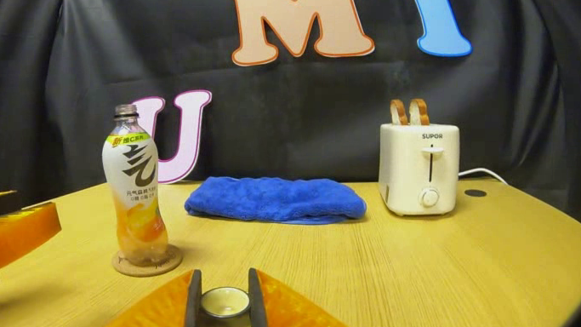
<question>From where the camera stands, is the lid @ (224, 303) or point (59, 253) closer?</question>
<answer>The lid @ (224, 303)</answer>
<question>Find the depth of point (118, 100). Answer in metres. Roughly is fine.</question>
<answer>About 0.75 metres</answer>
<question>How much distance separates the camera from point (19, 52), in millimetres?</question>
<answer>About 569 millimetres</answer>
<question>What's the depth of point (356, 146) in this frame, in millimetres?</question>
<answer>About 677 millimetres</answer>
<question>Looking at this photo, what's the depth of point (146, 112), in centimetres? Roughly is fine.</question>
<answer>About 74 centimetres</answer>
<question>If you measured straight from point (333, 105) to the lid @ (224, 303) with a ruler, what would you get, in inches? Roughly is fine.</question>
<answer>About 24 inches</answer>
